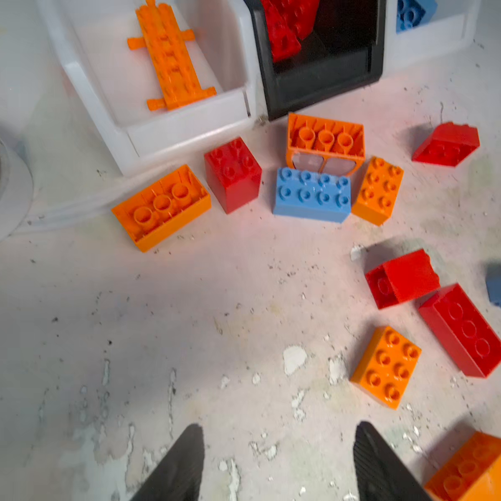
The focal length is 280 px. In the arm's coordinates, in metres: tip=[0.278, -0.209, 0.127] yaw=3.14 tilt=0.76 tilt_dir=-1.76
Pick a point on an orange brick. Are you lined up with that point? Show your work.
Orange brick: at (386, 366)
Going straight down, the gripper lands at: (252, 387)
Offset right in the picture ≈ 0.097 m
Offset up in the picture ≈ 0.013 m
Picture right, in the arm's axes = (cos(yaw), sin(yaw)) = (cos(3.14), sin(3.14)) = (-1.000, 0.002)
Picture up, in the arm's axes = (-sin(yaw), cos(yaw)) = (-0.002, -1.000)
Move = offset right × picture right + offset up × picture up = 0.097 × (-1.000, 0.002) + 0.013 × (-0.002, -1.000) = (-0.097, -0.013) m
New position = tip + move = (0.278, -0.209) + (-0.097, -0.013) = (0.181, -0.222) m
Distance to move = √((-0.097)² + (-0.013)²) = 0.098 m
Lined up (within 0.02 m)? 0.098 ≥ 0.02, so no
